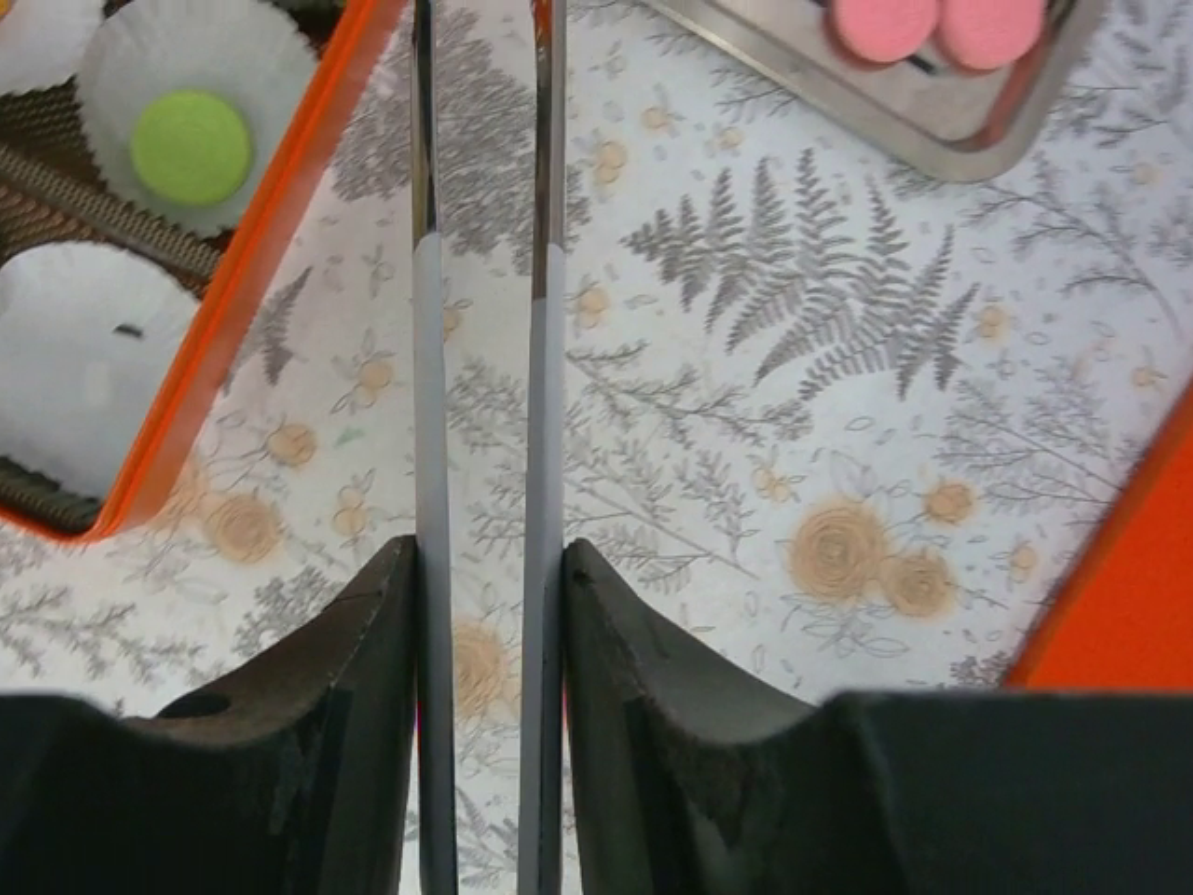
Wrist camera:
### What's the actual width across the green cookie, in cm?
4.5

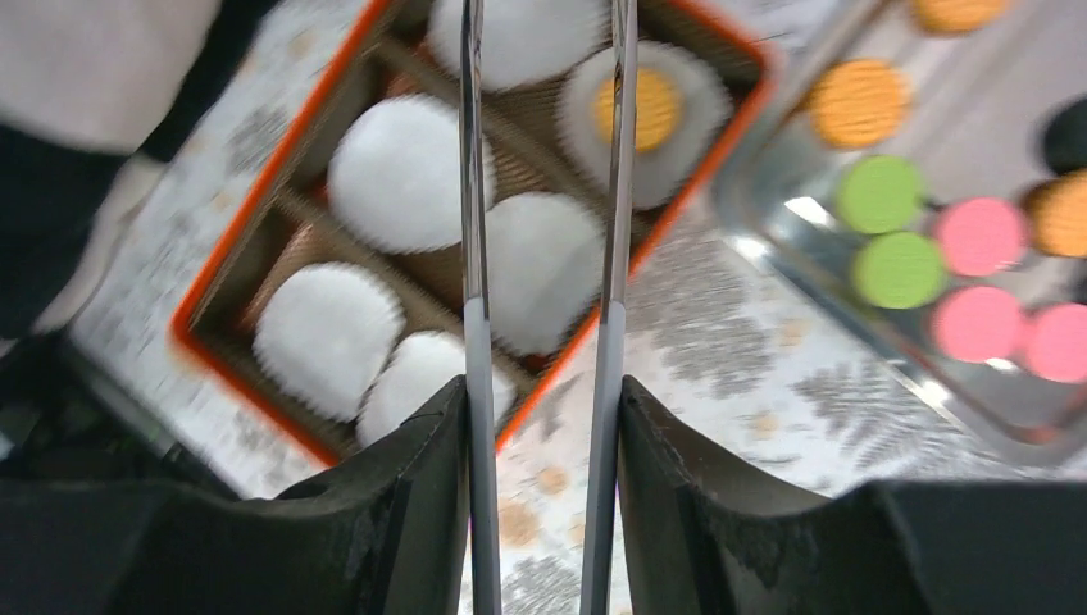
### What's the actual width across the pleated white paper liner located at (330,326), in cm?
8.8

